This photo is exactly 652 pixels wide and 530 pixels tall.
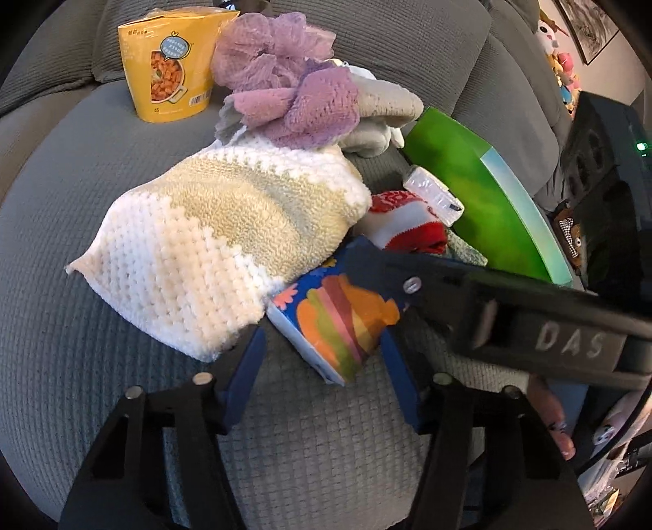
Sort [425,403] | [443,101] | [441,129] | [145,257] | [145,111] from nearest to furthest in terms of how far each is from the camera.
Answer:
[425,403]
[145,257]
[145,111]
[441,129]
[443,101]

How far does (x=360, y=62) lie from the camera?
0.28 metres

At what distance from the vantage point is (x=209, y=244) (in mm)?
117

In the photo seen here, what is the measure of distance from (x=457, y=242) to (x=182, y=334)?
0.20 meters

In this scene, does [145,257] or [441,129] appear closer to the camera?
[145,257]

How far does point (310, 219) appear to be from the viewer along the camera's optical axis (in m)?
0.12

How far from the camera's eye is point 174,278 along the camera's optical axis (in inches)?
4.14

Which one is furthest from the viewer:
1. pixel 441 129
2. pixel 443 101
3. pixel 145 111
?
pixel 443 101

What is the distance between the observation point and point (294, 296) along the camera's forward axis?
116 mm

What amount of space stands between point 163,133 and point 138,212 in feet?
0.41

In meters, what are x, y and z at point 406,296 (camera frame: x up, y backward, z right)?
(-0.010, -0.081, 0.027)

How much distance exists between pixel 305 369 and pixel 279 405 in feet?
0.08

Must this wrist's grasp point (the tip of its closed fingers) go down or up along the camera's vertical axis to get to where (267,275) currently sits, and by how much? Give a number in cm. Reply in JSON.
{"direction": "up", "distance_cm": 3.1}

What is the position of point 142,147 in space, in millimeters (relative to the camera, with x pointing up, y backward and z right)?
(103, -154, -159)

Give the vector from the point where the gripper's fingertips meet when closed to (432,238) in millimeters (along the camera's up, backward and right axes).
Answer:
(53, -16, 68)

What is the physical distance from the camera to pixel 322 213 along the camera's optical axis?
0.11m

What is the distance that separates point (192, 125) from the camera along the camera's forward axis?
18.8 centimetres

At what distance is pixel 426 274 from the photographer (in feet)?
0.24

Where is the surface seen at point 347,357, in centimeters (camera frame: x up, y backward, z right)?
(-4.2, -11.0, 1.0)

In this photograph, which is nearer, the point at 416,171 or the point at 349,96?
the point at 349,96

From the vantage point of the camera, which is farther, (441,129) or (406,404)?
(441,129)

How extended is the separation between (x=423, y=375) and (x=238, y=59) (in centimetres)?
26.6

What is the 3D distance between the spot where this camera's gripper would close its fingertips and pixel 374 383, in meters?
0.04

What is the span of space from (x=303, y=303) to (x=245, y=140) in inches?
4.37

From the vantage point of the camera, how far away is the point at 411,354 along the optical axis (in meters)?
0.09

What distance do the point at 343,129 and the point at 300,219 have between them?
5.6cm

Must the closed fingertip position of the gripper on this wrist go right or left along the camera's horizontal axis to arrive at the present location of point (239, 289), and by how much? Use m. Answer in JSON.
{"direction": "left", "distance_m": 0.042}
